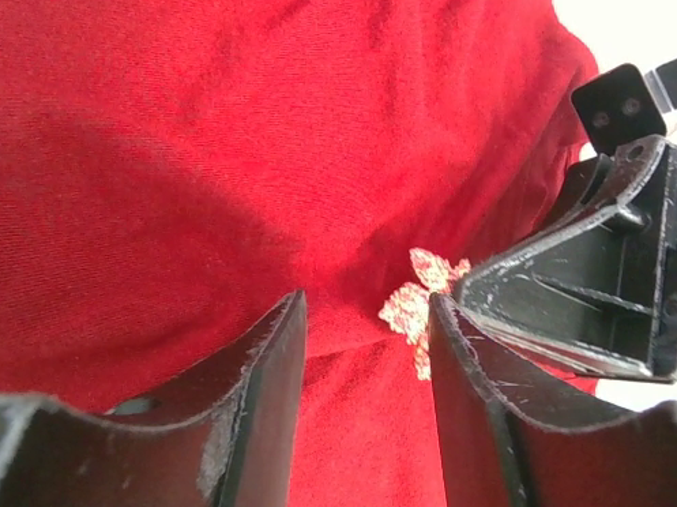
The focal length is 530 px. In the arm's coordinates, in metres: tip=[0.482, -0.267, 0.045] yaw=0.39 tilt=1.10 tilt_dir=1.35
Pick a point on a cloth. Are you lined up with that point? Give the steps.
Cloth: at (205, 115)
Spot straight below the gripper: (295, 294)
Offset right in the picture ≈ -0.031 m
Offset up in the picture ≈ 0.053 m
Picture right, in the arm's axes = (cos(yaw), sin(yaw)) = (cos(0.39), sin(0.39)) = (0.925, 0.380)
Picture up, in the arm's axes = (-sin(yaw), cos(yaw)) = (-0.380, 0.925)
Move = offset right * picture right + offset up * picture up = -0.031 * (0.925, 0.380) + 0.053 * (-0.380, 0.925) = (-0.049, 0.037) m
Goal = tip + move = (0.482, -0.267) + (-0.049, 0.037) = (0.433, -0.230) m
Distance to move = sqrt((-0.049)^2 + 0.037^2) = 0.061 m
Lined up (within 0.02 m)? 0.061 >= 0.02, so no
